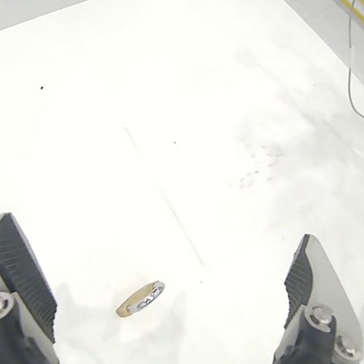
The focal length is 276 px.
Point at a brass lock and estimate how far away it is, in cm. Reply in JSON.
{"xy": [139, 299], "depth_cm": 27.6}
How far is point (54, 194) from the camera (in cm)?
28.1
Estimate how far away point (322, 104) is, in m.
0.500
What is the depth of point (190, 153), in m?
0.357
